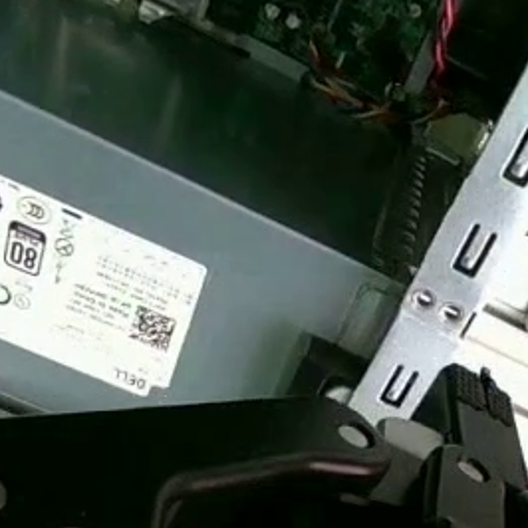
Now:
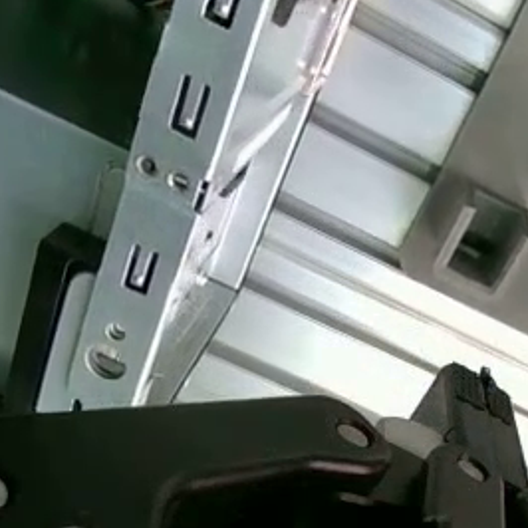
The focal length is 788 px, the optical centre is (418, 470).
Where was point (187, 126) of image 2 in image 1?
[468, 266]
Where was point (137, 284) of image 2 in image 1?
[393, 399]
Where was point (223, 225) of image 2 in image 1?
hidden
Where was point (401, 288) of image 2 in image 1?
[523, 348]
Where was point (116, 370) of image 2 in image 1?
hidden
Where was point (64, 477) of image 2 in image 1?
on the gripper
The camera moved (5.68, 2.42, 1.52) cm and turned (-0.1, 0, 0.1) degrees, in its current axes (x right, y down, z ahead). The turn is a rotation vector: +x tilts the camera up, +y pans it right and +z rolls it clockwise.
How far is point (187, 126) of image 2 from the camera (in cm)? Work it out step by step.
Match in image 1: (468, 266)
Lens distortion: small
With the camera's turn undone = (468, 266) rotated by (0.1, 0, -0.1) degrees = (468, 264)
Shift in x = 468 - 187 = 281 px
Pixels from centre = 468 - 418 = 50 px
Depth = (focal length · move right - pixels from centre · move ahead) / shift = (788 · 5.68 - 50 · 1.52) / 281 = (4475.84 - 76) / 281 = 4399.84 / 281 = 15.7 cm
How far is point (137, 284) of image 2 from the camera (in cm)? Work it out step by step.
Match in image 1: (393, 399)
Lens distortion: small
With the camera's turn undone = (393, 399) rotated by (0.1, 0, -0.1) degrees = (393, 398)
Shift in x = 393 - 137 = 256 px
Pixels from centre = 393 - 418 = -25 px
Depth = (focal length · move right - pixels from centre · move ahead) / shift = (788 · 5.68 - (-25) · 1.52) / 256 = (4475.84 - (-38)) / 256 = 4513.84 / 256 = 17.6 cm
